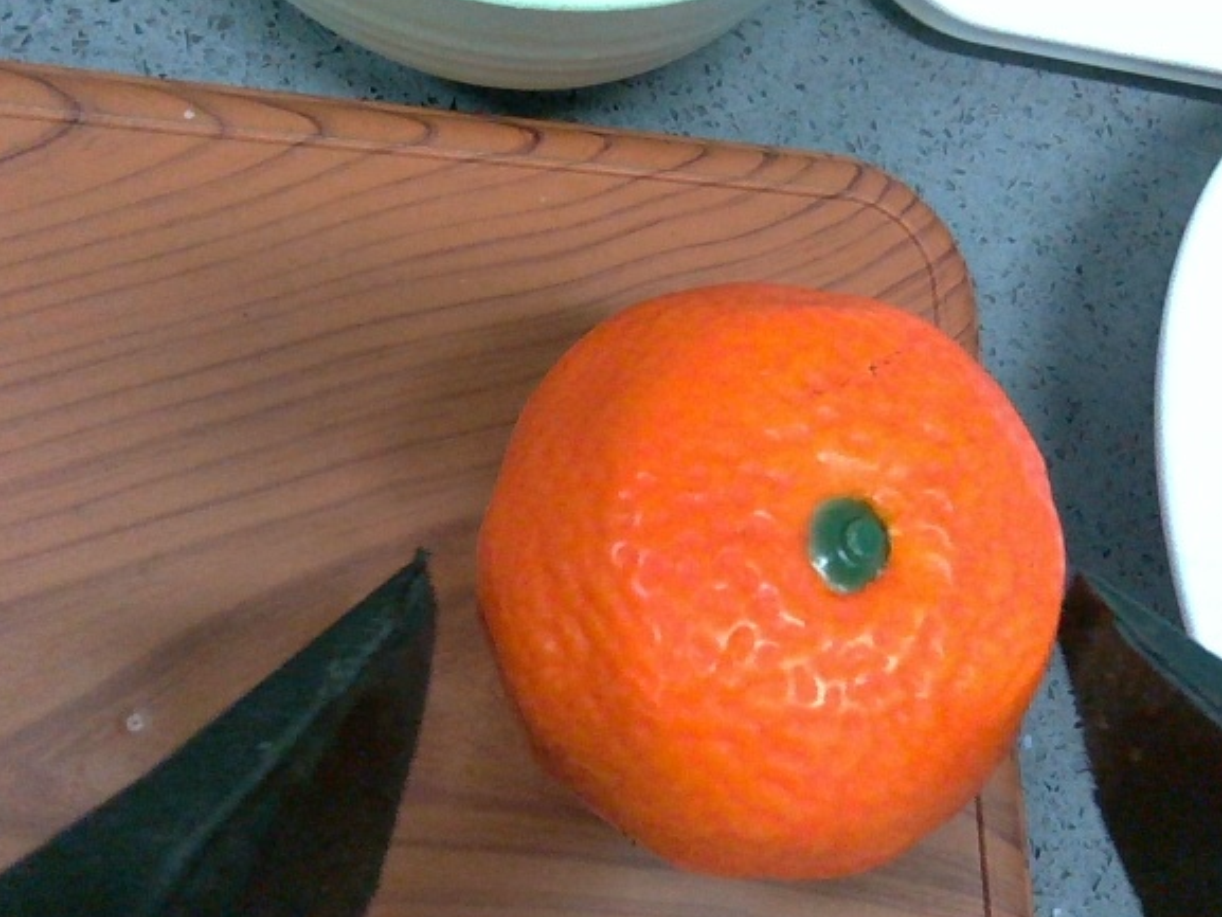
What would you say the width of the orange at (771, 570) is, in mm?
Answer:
about 62 millimeters
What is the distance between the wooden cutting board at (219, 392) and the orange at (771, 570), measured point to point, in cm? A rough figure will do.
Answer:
about 10 centimeters
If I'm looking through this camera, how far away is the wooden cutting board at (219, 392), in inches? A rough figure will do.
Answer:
about 5 inches
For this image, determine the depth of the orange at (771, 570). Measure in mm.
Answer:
about 78 millimeters
